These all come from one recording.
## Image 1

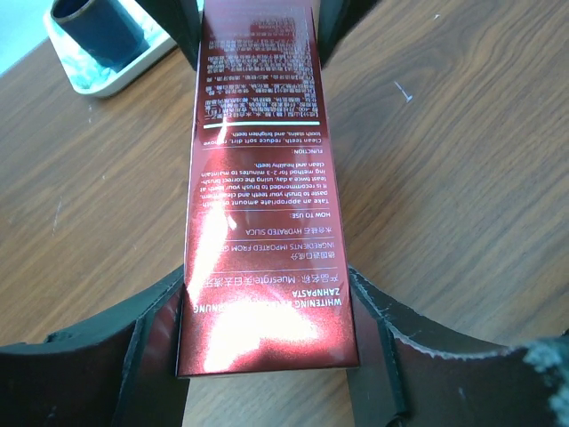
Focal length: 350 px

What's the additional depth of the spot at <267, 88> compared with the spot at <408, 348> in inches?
3.1 inches

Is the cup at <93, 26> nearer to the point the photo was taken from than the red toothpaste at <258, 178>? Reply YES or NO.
NO

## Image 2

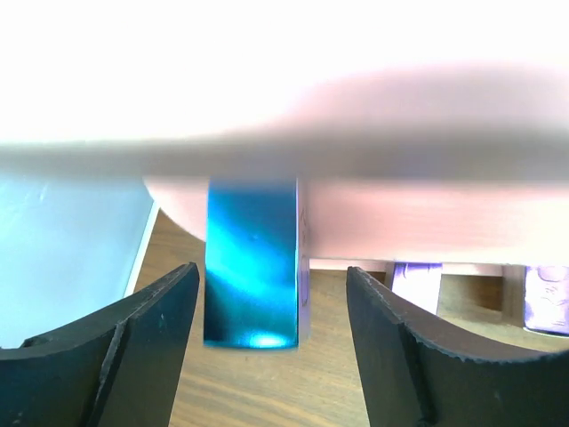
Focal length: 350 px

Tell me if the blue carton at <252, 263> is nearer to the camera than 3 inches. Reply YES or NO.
NO

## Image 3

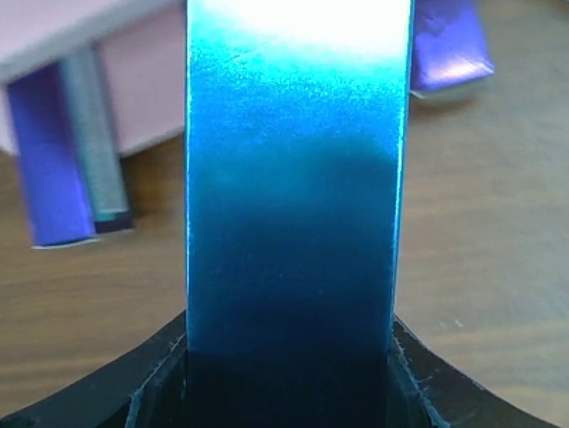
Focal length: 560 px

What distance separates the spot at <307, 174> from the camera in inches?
4.1 inches

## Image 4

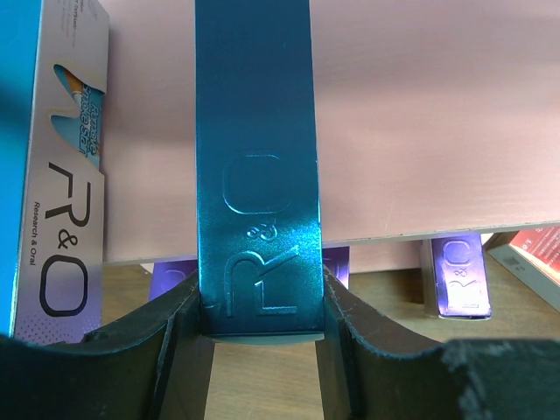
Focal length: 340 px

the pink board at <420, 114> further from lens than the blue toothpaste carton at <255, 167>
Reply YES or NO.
YES

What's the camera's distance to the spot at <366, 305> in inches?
3.7 inches

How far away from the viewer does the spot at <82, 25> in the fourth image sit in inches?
6.8 inches

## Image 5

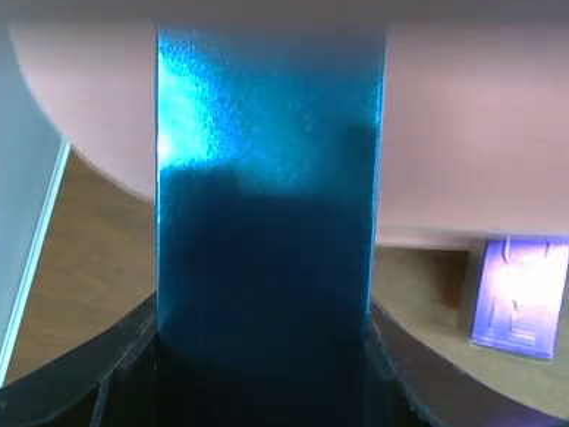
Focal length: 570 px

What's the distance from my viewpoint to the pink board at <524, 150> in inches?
6.4 inches

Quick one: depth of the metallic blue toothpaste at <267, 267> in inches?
4.1 inches

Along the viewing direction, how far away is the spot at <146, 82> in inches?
7.1 inches

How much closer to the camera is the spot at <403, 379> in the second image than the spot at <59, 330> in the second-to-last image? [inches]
2.0 inches

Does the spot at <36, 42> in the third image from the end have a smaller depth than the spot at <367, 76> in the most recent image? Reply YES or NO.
NO

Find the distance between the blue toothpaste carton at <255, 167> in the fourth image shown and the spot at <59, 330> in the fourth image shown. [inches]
3.9 inches

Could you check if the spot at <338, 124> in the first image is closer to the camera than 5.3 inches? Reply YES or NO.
NO

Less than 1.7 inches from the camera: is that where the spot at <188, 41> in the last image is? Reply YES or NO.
NO

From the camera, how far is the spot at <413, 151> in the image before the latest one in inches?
6.7 inches

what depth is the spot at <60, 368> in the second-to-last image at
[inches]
1.7 inches

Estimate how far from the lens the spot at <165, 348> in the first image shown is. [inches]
4.0 inches

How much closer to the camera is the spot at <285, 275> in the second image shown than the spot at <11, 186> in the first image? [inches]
9.7 inches

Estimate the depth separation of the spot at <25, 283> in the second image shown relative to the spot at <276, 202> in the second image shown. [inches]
5.8 inches

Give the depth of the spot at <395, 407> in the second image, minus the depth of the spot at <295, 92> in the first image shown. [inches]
-2.4 inches

